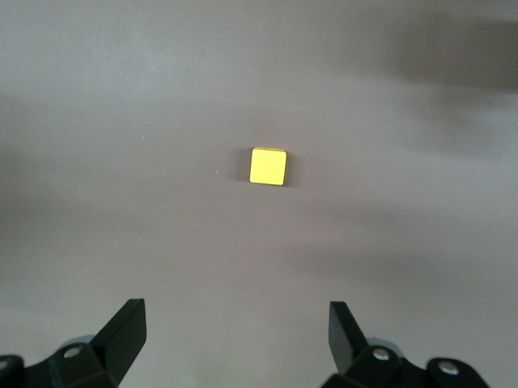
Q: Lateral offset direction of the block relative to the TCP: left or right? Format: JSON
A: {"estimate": "right"}
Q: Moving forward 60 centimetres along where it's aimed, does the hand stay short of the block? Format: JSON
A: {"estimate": false}
